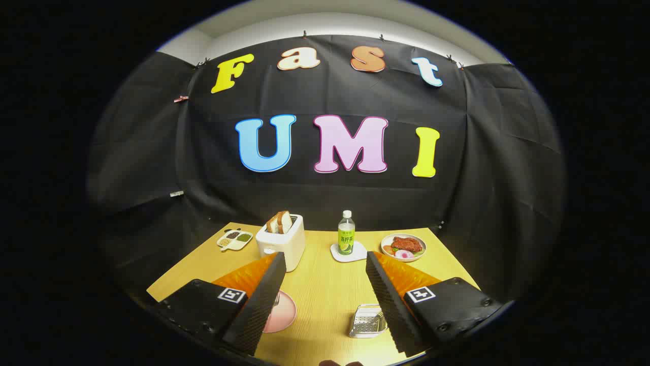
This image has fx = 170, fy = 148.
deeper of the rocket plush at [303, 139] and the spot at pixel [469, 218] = rocket plush not visible
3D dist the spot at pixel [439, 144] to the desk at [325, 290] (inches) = 38
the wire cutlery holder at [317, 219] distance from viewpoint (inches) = not in view
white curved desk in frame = no
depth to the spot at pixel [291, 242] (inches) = 20
